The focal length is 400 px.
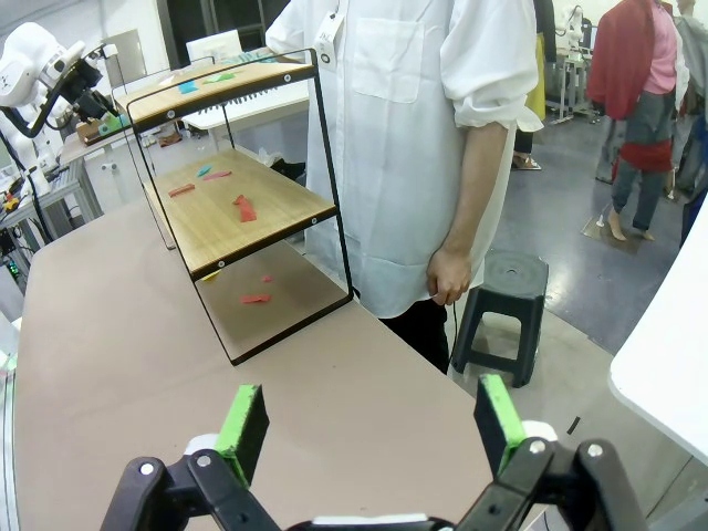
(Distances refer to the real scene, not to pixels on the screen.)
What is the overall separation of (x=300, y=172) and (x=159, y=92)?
1934mm

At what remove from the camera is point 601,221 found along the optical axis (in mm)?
2220

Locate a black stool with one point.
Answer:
(503, 321)

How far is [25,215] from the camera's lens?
1681mm

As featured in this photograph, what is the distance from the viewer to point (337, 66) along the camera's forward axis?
24.77 inches

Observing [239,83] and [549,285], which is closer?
[239,83]

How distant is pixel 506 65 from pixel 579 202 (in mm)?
2394

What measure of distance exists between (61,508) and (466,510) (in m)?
0.488

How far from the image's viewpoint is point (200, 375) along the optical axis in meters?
0.516

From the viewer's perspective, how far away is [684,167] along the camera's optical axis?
223.3 cm

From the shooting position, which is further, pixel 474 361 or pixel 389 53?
pixel 474 361

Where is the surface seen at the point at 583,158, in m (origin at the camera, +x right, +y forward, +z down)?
(2.016, 3.010, -1.022)

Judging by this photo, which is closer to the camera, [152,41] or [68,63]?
[68,63]

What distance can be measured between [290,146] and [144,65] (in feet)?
13.419

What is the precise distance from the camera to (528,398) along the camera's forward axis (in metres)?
1.356

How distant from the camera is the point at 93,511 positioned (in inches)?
13.64

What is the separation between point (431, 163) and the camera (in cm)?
62.3

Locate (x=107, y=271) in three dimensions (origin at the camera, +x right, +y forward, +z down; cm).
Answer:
(-54.2, 76.3, -0.7)
